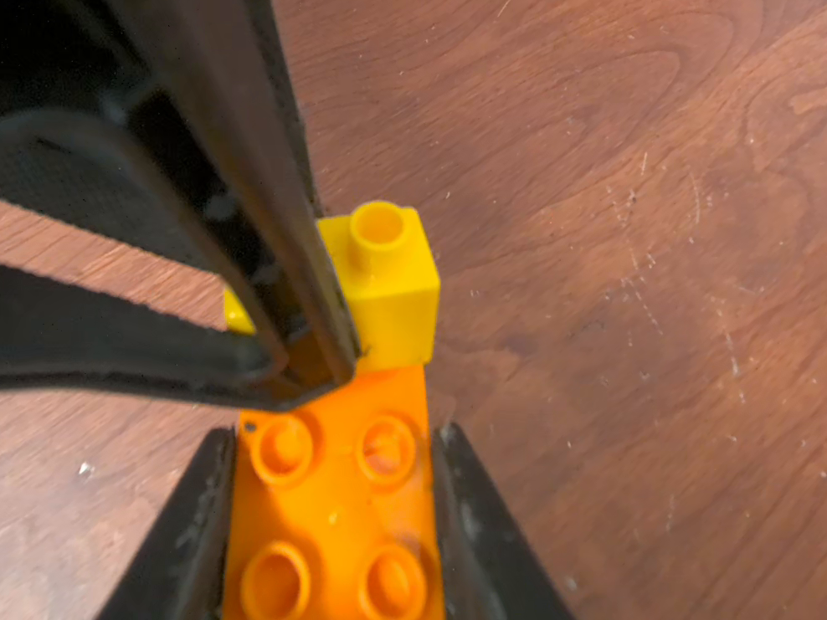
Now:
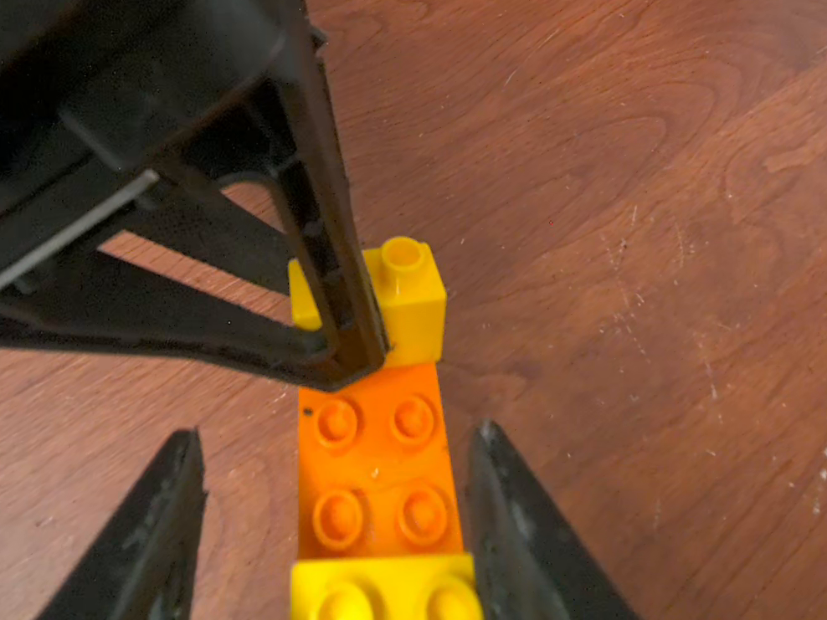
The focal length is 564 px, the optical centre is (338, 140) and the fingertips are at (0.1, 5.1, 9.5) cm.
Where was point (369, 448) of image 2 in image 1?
[327, 483]
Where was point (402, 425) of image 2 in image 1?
[373, 454]
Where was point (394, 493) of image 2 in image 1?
[357, 549]
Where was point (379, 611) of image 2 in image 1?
out of view
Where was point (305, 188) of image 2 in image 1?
[187, 142]
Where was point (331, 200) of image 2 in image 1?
[239, 156]
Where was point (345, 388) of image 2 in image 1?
[300, 406]
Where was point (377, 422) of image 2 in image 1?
[340, 448]
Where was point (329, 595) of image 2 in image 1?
out of view
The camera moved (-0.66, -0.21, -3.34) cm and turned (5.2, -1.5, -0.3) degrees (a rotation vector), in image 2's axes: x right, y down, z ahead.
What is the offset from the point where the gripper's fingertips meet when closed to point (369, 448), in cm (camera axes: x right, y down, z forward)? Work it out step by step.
In image 1: (327, 483)
Lens distortion: small
With the camera's turn undone = (327, 483) rotated by (-5.2, 1.5, 0.3) degrees = (340, 557)
Disparity in y = 557 - 448 = 109 px
Pixels from centre = 557 - 140 = 417 px
Depth = (focal length * move down - pixels from centre * move ahead) / disparity = (564 * (-0.21) - 417 * (-3.34)) / 109 = (-118.44 - (-1392.78)) / 109 = 1274.34 / 109 = 11.7 cm
Right of the camera ≈ 0.6 cm
Down from the camera ≈ 6.0 cm
Offset = (right, down, depth) - fingertips = (0.6, 6.0, 11.7) - (0.1, 5.1, 9.5) = (0.5, 0.9, 2.2) cm
Between the fingers? no
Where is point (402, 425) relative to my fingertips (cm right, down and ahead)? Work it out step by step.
In image 1: (373, 454)
Lens distortion: small
With the camera's turn undone = (373, 454) rotated by (-5.2, 1.5, 0.3) degrees = (388, 526)
Disparity in y = 526 - 425 = 101 px
Pixels from centre = 526 - 140 = 386 px
Depth = (focal length * move down - pixels from centre * move ahead) / disparity = (564 * (-0.21) - 386 * (-3.34)) / 101 = (-118.44 - (-1289.24)) / 101 = 1170.8 / 101 = 11.6 cm
Right of the camera ≈ 1.3 cm
Down from the camera ≈ 5.5 cm
Offset = (right, down, depth) - fingertips = (1.3, 5.5, 11.6) - (0.1, 5.1, 9.5) = (1.2, 0.4, 2.1) cm
Between the fingers? no
